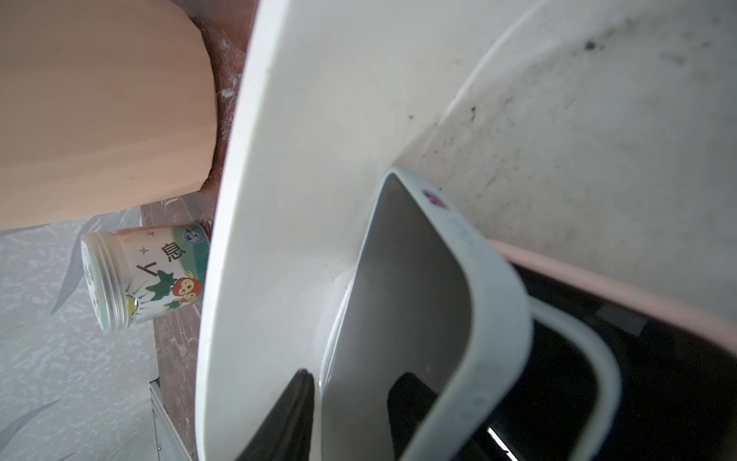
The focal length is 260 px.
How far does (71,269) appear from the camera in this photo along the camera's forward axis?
1.364 ft

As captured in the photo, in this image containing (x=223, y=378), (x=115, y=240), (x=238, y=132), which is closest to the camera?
(x=238, y=132)

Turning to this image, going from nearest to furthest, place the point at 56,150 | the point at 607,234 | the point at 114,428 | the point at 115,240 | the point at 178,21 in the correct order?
1. the point at 607,234
2. the point at 56,150
3. the point at 178,21
4. the point at 115,240
5. the point at 114,428

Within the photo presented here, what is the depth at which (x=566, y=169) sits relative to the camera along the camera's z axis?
0.278 feet

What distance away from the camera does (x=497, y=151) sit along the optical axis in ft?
0.314

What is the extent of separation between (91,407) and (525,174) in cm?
76.7

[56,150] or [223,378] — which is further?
[56,150]

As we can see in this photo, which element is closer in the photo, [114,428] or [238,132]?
[238,132]

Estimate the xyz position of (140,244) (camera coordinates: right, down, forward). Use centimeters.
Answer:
(-19.2, 1.0, 22.7)

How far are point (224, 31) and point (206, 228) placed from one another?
165mm

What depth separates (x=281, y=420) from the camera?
0.226ft

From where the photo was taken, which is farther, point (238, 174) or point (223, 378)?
point (223, 378)

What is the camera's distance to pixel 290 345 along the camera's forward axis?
0.404ft

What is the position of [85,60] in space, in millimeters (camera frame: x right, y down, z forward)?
(-152, -89, 143)

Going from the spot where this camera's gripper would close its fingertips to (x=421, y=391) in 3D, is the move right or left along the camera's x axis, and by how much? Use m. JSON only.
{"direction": "right", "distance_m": 0.018}

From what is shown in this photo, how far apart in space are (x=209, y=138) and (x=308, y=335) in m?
0.178

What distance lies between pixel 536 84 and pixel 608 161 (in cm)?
3.2

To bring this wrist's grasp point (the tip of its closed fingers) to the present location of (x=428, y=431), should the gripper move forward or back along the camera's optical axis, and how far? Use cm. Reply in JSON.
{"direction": "back", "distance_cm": 3.6}

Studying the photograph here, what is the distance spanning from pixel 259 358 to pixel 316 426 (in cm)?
6.2

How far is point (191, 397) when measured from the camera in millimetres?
392

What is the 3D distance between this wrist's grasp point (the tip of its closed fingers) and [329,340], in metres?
0.043

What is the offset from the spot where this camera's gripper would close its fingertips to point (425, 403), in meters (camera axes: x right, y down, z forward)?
(0.018, -0.005, -0.021)

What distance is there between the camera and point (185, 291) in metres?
0.248

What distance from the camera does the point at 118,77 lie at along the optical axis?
0.512ft

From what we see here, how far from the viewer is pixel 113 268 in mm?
208

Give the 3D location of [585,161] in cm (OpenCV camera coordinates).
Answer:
(7.1, -2.1, 8.1)

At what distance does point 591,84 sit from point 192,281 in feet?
0.981
